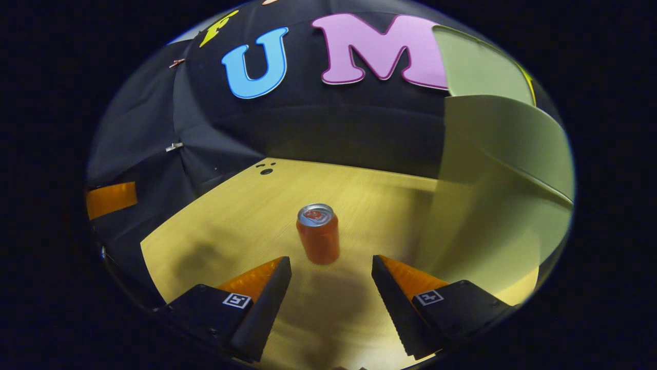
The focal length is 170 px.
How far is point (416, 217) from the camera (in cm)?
34.2
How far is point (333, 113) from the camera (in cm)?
42.8
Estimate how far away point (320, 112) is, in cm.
44.2
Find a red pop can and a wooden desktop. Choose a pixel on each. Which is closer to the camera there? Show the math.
Red pop can: pixel (319, 233), depth: about 21.5 cm
Wooden desktop: pixel (231, 226), depth: about 37.1 cm
Depths: 21.5 < 37.1
Answer: red pop can
